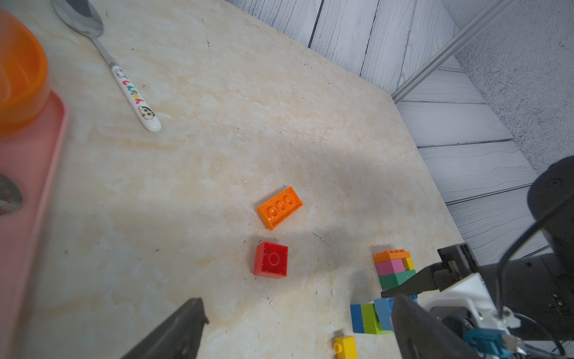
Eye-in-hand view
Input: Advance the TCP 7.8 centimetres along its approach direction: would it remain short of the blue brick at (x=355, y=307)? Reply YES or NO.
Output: YES
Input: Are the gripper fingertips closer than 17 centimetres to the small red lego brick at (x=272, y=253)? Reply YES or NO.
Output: YES
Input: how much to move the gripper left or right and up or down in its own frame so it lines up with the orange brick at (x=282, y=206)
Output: Left 1.6 centimetres; down 5.2 centimetres
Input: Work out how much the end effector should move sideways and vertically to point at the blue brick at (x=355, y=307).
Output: Right 8.3 centimetres; down 16.4 centimetres
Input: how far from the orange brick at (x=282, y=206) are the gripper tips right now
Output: 17.7 centimetres
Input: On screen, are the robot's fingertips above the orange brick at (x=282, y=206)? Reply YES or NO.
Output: NO
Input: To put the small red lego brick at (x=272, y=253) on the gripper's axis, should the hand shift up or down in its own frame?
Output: Down
